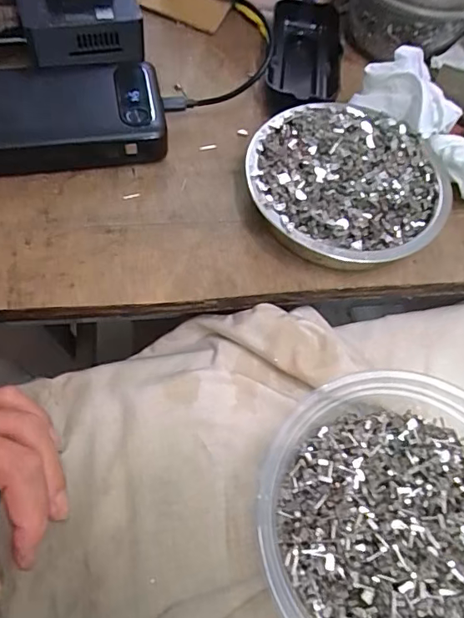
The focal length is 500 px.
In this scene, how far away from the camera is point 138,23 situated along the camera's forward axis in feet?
1.06

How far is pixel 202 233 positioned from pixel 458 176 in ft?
0.55

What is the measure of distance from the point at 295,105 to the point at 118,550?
27.8 centimetres

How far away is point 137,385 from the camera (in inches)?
11.29

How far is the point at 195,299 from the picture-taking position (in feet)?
0.93

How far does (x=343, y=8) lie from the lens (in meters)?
0.40

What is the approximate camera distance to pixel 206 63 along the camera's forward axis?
37.2 cm

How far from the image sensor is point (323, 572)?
8.56 inches

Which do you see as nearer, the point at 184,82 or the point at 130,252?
the point at 130,252

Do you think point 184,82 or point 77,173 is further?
point 184,82

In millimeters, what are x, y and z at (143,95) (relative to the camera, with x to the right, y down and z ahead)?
(-56, -135, 316)

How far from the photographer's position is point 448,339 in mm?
327

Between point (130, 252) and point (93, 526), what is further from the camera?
point (130, 252)

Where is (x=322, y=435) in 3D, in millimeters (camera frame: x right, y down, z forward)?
(45, 63, 246)

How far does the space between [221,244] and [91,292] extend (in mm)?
81

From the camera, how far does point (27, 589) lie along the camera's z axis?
0.761 feet

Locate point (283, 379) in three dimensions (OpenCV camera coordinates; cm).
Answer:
(3.1, 4.3, 30.4)

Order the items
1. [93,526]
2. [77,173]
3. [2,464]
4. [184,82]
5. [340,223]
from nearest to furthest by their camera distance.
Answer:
[2,464] < [93,526] < [340,223] < [77,173] < [184,82]

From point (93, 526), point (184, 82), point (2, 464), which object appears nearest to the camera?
point (2, 464)

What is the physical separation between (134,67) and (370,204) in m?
0.18

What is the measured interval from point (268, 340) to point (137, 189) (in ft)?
0.42

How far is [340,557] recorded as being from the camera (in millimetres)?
217

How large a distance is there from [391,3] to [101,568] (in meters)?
0.39
